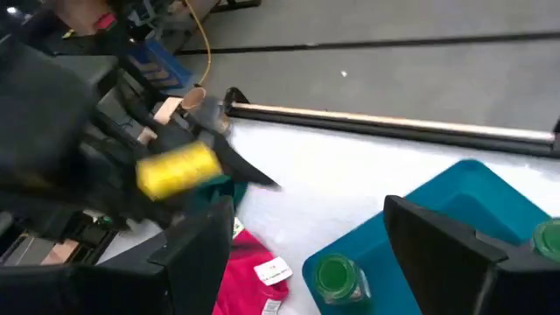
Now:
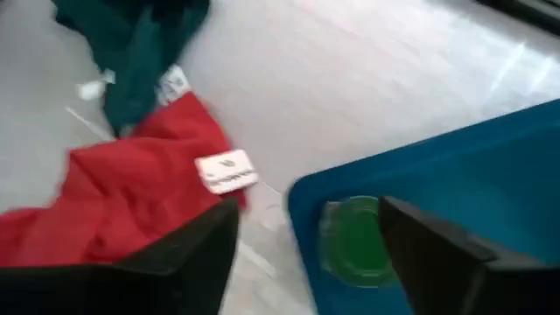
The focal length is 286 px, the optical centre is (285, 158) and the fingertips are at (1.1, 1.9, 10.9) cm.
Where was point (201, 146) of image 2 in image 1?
[255, 259]
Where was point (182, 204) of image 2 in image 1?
[250, 299]
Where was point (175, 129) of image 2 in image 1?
[239, 253]
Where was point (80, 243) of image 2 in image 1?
out of view
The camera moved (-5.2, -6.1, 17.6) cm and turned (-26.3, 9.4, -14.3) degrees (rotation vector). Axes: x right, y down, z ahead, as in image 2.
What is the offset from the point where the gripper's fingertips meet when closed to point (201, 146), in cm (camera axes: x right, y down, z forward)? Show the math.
In image 1: (255, 259)
Lens distortion: small, but the point shifts too little to triangulate reliably
Depth ≈ 25.9 cm
Right of the camera = (x - centre x) · depth / focal length = (201 - 285) · 25.9 / 286 = -7.6 cm
Down from the camera = (y - centre y) · depth / focal length = (146 - 158) · 25.9 / 286 = -1.1 cm
From the fingertips = (right, down, depth) - fingertips = (-7.6, -1.1, 25.9) - (1.1, 1.9, 10.9) = (-8.7, -3.0, 15.0) cm
If I closed now, would that point be between the fingertips? no
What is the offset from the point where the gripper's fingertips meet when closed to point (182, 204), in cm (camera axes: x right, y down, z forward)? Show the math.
In image 1: (250, 299)
Lens distortion: small
Without the rotation = (250, 299) rotated by (26.3, -9.4, 14.3) degrees = (190, 144)
Parallax in y = 144 - 204 = -60 px
Pixels from centre = 144 - 158 = -14 px
Depth = (focal length · move down - pixels from centre · move ahead) / parallax = (286 · (-6.1) - (-14) · 17.6) / (-60) = (-1744.6 - (-246.4)) / (-60) = -1498.2 / (-60) = 25.0 cm
Right of the camera = (x - centre x) · depth / focal length = (182 - 285) · 25.0 / 286 = -9.0 cm
Down from the camera = (y - centre y) · depth / focal length = (204 - 158) · 25.0 / 286 = 4.0 cm
From the fingertips = (right, down, depth) - fingertips = (-9.0, 4.0, 25.0) - (1.1, 1.9, 10.9) = (-10.1, 2.1, 14.1) cm
If I closed now, would that point be between the fingertips? no
